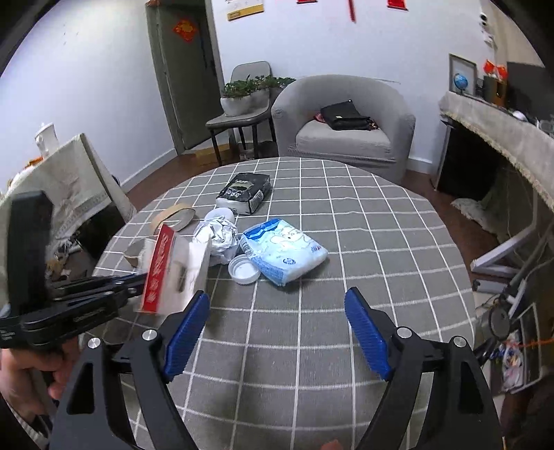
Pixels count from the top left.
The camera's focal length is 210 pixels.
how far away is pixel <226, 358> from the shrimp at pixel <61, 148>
There isn't a shrimp in this view.
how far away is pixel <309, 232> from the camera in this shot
23.7 centimeters
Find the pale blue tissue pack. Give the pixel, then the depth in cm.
<284, 250>, 19.0 centimeters
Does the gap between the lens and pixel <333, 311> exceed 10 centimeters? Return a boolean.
True
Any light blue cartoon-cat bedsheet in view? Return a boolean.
False
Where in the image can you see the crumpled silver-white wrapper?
<216, 238>
